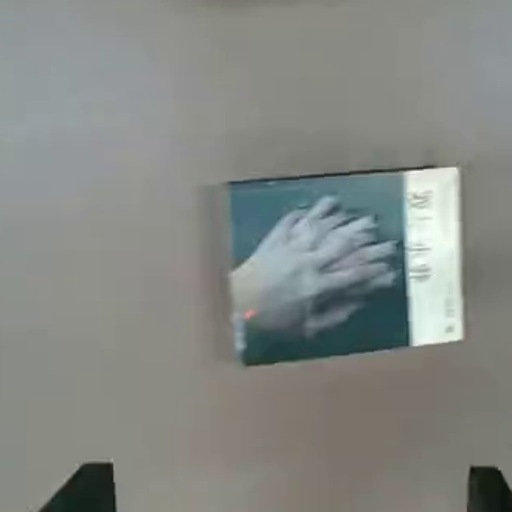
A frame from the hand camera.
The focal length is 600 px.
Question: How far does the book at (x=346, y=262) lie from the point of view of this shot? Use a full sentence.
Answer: The book at (x=346, y=262) lies at roughly 0.536 m from the camera.

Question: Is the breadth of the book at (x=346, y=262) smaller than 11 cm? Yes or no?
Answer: No.

